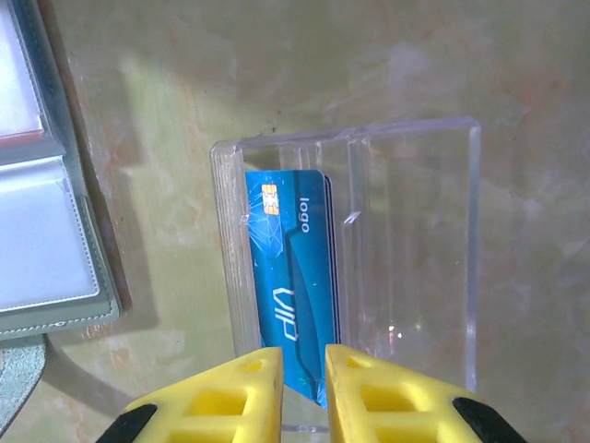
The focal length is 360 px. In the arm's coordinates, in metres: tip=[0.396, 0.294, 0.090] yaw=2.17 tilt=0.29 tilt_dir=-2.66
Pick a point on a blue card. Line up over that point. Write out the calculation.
Blue card: at (289, 276)
Spot straight below the gripper: (300, 312)
Gap right in the image ≈ -0.004 m
Gap up in the image ≈ 0.012 m
Image right, in the arm's axes = (cos(yaw), sin(yaw)) = (cos(2.17), sin(2.17)) = (-0.564, 0.826)
Image up, in the arm's axes = (-sin(yaw), cos(yaw)) = (-0.826, -0.564)
Move = gap right · image right + gap up · image up = -0.004 · (-0.564, 0.826) + 0.012 · (-0.826, -0.564) = (-0.008, -0.010) m
Target = tip + move = (0.396, 0.294) + (-0.008, -0.010) = (0.388, 0.284) m
Length of the move = √((-0.008)² + (-0.010)²) = 0.013 m
Lined up before the move (within 0.02 m)? 0.013 < 0.02, so yes
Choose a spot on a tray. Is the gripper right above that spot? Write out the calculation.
Tray: at (416, 258)
Spot straight below the gripper: (300, 312)
Gap right in the image ≈ 0.055 m
Gap up in the image ≈ 0.007 m
Image right, in the arm's axes = (cos(yaw), sin(yaw)) = (cos(2.17), sin(2.17)) = (-0.564, 0.826)
Image up, in the arm's axes = (-sin(yaw), cos(yaw)) = (-0.826, -0.564)
Move = gap right · image right + gap up · image up = 0.055 · (-0.564, 0.826) + 0.007 · (-0.826, -0.564) = (-0.037, 0.041) m
Target = tip + move = (0.396, 0.294) + (-0.037, 0.041) = (0.359, 0.335) m
Length of the move = √((-0.037)² + 0.041²) = 0.055 m
Lined up (within 0.02 m)? 0.055 ≥ 0.02, so no
